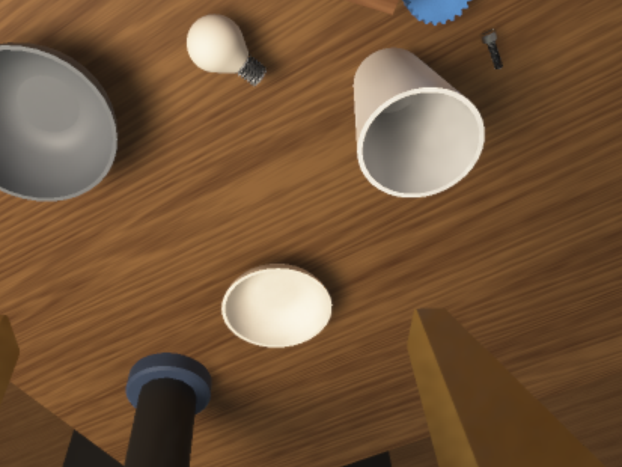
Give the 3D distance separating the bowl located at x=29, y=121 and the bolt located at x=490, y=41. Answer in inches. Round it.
14 inches

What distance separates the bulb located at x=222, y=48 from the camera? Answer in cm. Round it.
35 centimetres

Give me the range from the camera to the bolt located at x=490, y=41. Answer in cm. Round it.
39 centimetres

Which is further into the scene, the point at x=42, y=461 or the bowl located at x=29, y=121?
The point at x=42, y=461

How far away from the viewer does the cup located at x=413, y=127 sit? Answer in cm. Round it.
41 centimetres

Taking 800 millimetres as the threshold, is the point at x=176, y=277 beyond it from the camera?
No

